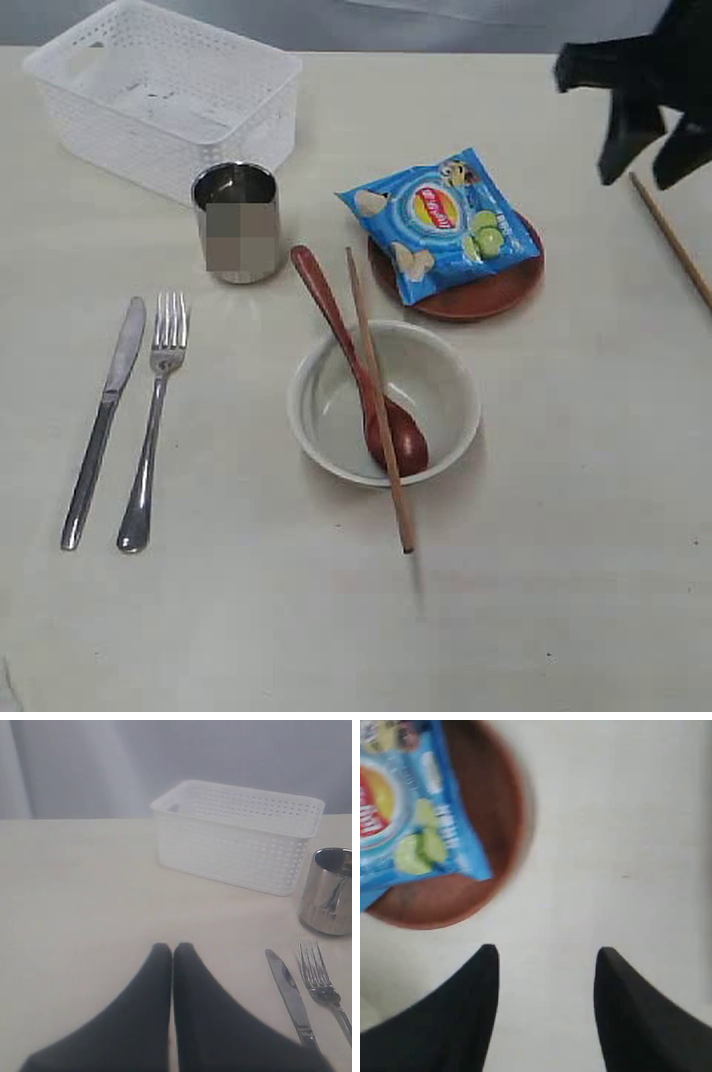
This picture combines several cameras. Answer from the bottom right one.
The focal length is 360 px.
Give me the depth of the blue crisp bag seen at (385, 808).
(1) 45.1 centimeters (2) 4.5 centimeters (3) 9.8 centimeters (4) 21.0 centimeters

(4) 21.0 centimeters

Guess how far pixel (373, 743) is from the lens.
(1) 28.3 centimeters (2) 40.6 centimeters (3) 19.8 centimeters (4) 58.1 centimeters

(3) 19.8 centimeters

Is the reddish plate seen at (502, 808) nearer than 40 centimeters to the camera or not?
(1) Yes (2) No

(1) Yes

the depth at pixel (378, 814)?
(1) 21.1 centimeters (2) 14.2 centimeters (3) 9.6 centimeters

(1) 21.1 centimeters

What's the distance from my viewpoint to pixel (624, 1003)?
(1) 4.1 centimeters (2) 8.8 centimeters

(2) 8.8 centimeters

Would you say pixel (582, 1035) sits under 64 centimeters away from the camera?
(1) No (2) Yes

(2) Yes

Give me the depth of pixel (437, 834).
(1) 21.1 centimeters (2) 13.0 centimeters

(1) 21.1 centimeters

